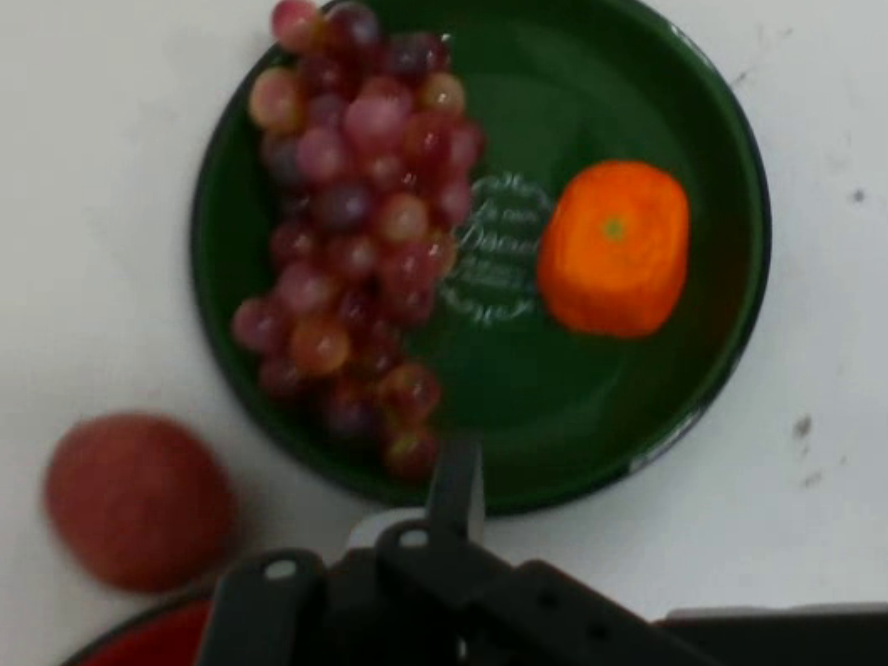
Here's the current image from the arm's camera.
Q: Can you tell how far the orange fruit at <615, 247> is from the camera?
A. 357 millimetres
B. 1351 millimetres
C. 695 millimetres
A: A. 357 millimetres
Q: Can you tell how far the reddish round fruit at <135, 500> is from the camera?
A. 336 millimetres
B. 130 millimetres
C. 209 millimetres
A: A. 336 millimetres
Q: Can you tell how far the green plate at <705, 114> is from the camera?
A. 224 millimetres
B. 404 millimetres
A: B. 404 millimetres
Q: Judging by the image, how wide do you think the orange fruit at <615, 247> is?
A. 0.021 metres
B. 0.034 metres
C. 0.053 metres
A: C. 0.053 metres
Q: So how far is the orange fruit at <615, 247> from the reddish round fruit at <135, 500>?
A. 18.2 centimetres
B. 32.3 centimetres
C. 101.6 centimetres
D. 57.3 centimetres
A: A. 18.2 centimetres
